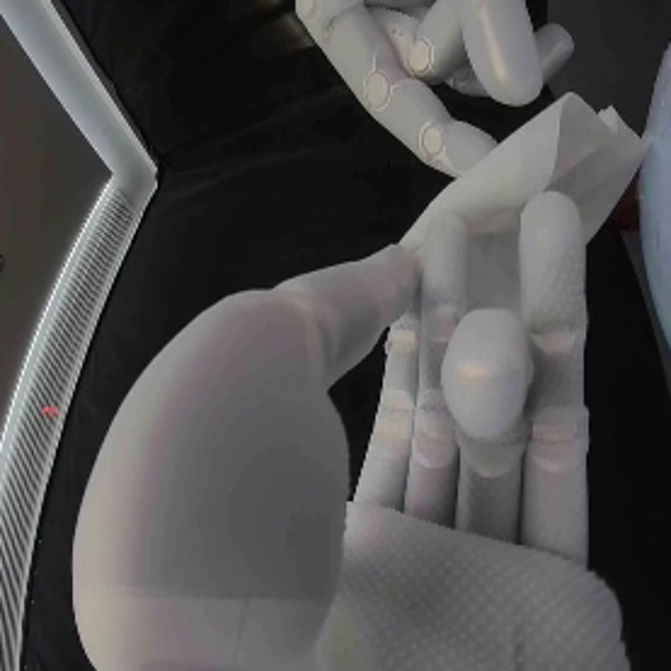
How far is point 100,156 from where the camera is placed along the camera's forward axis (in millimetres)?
1103

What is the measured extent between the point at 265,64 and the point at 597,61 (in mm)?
1060

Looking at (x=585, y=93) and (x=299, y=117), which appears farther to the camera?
(x=299, y=117)

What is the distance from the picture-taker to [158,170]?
4.586 feet

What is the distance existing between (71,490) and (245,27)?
1466 millimetres

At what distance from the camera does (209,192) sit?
1.225m

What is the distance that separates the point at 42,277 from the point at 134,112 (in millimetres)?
699

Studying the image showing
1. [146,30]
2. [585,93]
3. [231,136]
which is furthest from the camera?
[231,136]

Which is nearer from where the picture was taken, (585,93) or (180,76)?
(585,93)

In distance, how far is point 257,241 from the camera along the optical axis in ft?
3.387

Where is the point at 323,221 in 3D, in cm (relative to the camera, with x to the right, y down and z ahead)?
(-3.7, -27.5, 97.1)

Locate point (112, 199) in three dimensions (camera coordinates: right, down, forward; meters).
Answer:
(-0.961, -0.477, 1.192)

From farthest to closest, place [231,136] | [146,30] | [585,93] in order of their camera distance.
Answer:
[231,136], [146,30], [585,93]

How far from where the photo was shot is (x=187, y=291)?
1.065 metres

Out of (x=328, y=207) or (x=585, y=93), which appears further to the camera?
(x=328, y=207)

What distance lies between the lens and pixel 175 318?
1039mm

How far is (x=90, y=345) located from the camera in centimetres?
114.9

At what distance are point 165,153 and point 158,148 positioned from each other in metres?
0.041

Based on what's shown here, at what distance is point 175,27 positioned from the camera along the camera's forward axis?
90.8cm

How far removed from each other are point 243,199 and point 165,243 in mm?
370

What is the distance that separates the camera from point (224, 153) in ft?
4.166

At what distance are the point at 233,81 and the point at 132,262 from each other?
73.7cm

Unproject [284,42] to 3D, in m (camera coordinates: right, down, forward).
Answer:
(-0.176, -0.815, 0.969)
